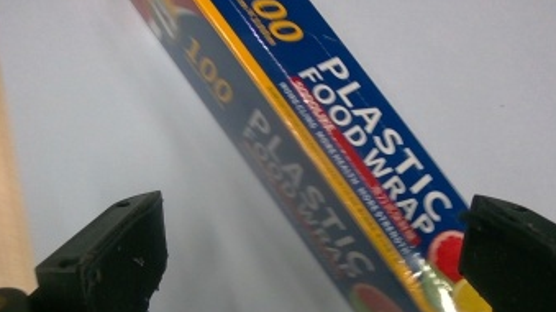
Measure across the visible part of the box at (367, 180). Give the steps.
Actual size ≈ 6.9 cm
Opposite edges: (299, 230), (419, 144)
Size in pixels = √((419 - 299)² + (230 - 144)²) = 148 px
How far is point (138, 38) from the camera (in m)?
0.193
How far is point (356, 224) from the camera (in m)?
0.142
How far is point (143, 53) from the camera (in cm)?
19.1
